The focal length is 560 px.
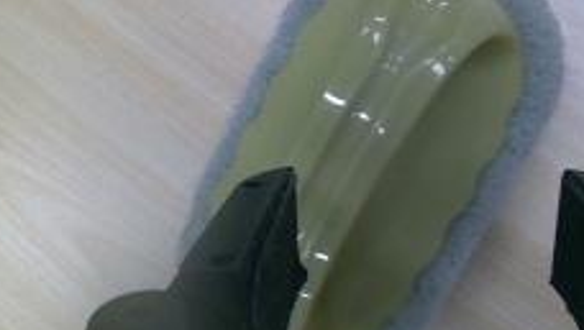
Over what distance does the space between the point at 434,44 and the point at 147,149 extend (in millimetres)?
116

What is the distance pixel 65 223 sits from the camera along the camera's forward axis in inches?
8.40

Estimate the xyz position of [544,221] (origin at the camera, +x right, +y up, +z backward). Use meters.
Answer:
(0.079, -0.018, -0.165)

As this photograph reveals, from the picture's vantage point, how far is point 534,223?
166 mm

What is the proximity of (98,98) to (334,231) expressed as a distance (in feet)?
0.40

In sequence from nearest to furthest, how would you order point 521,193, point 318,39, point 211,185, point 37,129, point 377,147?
point 377,147, point 318,39, point 521,193, point 211,185, point 37,129

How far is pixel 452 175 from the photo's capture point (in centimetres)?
14.2

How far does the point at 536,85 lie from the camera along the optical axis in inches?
5.57

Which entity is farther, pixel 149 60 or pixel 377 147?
pixel 149 60

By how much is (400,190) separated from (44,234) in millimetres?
141

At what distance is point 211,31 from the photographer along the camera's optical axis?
7.50 inches

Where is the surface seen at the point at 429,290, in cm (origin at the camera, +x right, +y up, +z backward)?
(3.9, -3.6, -15.3)

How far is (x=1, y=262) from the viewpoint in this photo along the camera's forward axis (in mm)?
223

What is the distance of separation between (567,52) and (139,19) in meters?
0.14

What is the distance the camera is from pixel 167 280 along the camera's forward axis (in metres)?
0.20

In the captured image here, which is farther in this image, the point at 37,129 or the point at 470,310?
the point at 37,129

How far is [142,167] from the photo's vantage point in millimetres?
202

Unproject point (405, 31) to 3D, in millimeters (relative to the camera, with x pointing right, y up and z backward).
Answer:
(25, 29, -121)

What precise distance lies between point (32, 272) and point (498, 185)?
0.17 m

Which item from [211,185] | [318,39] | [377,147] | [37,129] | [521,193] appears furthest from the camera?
[37,129]

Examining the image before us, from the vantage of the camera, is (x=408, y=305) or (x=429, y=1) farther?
(x=408, y=305)

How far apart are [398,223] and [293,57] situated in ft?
0.17

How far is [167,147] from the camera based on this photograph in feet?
0.65
